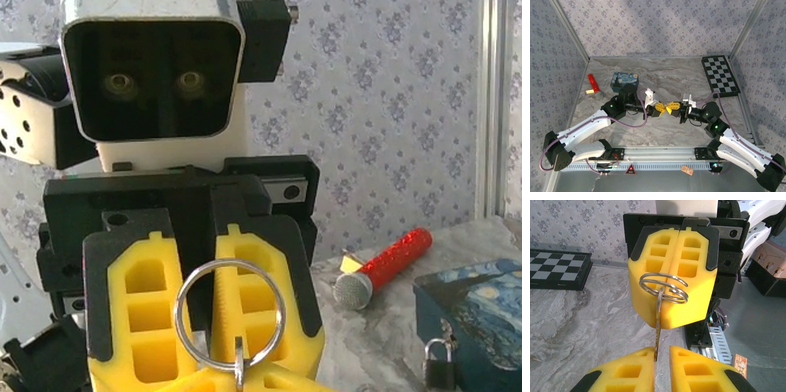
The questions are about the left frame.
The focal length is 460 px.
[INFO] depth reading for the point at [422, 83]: 822 mm
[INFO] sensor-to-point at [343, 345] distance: 574 mm
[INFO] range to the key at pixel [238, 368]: 82 mm
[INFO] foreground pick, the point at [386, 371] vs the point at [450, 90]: the point at [386, 371]
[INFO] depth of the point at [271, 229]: 138 mm
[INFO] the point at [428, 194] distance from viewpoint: 887 mm
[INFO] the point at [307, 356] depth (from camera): 116 mm
